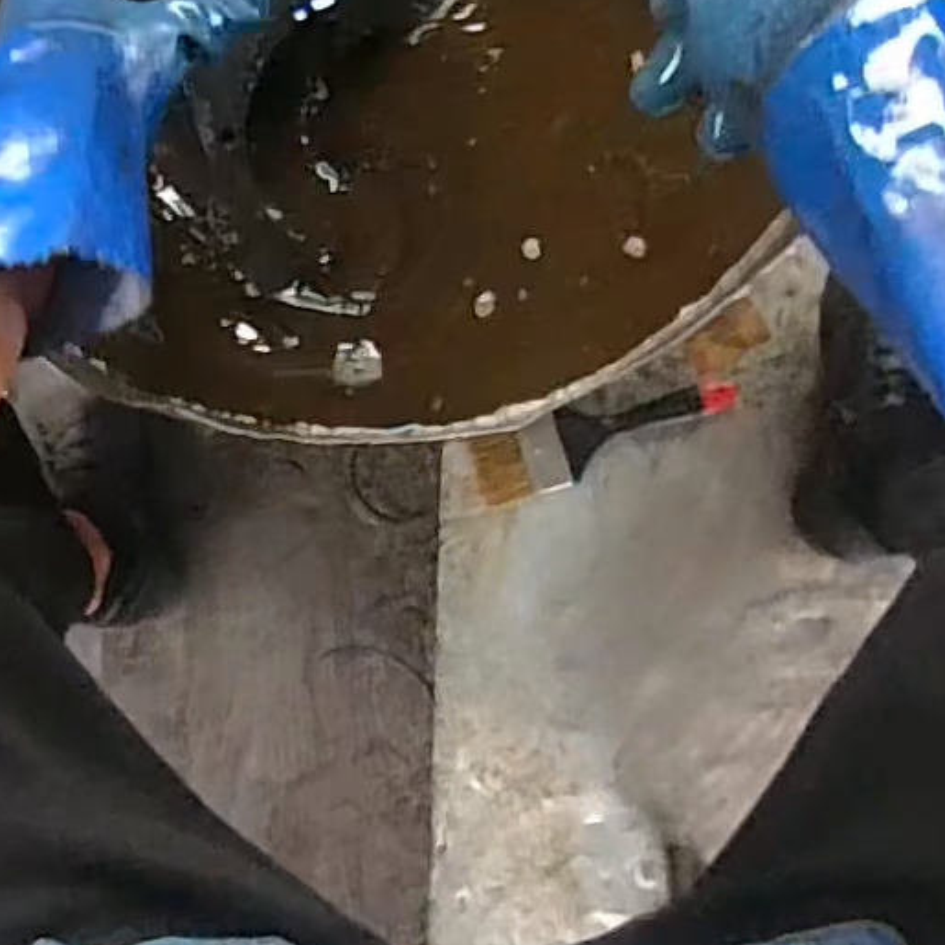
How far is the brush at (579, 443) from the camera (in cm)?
82.1
